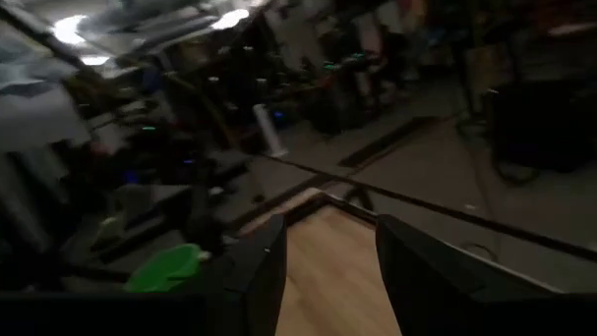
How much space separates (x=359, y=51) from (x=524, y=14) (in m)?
2.822

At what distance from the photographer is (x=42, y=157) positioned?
16.366 feet

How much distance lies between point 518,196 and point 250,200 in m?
2.747

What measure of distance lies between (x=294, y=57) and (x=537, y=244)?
5126mm

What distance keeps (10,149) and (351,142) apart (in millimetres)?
5061

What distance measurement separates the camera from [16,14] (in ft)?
7.989

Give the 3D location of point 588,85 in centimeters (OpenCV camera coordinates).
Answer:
(186.0, -52.7, 199.5)

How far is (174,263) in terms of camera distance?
0.799 metres

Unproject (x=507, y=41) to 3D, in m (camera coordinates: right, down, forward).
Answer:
(1.795, -1.089, 2.699)

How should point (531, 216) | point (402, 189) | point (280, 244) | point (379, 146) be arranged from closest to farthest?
point (280, 244)
point (531, 216)
point (402, 189)
point (379, 146)

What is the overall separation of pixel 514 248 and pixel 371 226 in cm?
133.6

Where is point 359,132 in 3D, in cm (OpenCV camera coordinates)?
(94.8, -55.7, 495.3)

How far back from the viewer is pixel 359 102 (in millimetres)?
5473

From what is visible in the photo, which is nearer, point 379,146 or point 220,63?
point 379,146

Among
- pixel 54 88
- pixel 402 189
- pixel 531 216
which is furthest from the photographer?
pixel 54 88

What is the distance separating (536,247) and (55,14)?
5.430 metres

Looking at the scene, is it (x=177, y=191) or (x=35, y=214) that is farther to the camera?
(x=35, y=214)

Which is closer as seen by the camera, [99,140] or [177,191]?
[177,191]

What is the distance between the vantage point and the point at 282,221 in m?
0.099

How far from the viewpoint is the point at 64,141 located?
508.6 cm

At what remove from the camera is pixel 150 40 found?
17.491 ft

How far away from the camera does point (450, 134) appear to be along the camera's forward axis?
3472 mm

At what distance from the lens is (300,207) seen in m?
1.048
